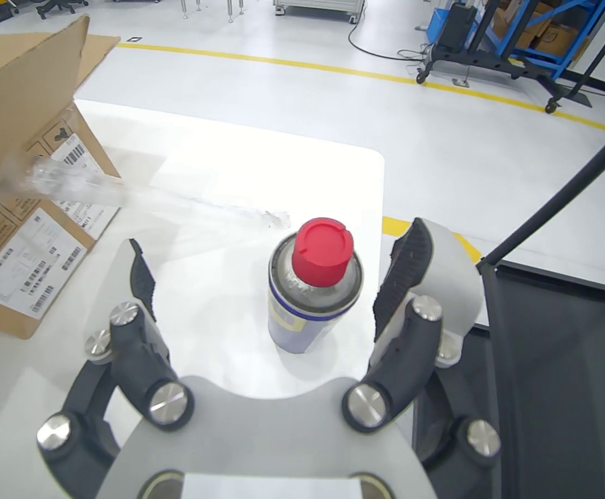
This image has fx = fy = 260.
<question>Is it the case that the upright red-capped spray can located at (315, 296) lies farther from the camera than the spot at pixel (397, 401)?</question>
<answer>yes</answer>
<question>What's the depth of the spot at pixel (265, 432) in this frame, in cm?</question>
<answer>Looks like 5.8 centimetres.</answer>
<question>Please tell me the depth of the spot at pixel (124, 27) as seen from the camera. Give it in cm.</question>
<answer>About 233.7 centimetres.</answer>
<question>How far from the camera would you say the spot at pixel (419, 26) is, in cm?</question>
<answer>The spot at pixel (419, 26) sits about 279.8 centimetres away.</answer>
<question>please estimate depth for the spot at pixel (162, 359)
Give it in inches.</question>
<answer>It's roughly 2.9 inches from the lens.</answer>
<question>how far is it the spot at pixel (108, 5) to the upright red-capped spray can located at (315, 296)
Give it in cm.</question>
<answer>approx 485.0 centimetres</answer>
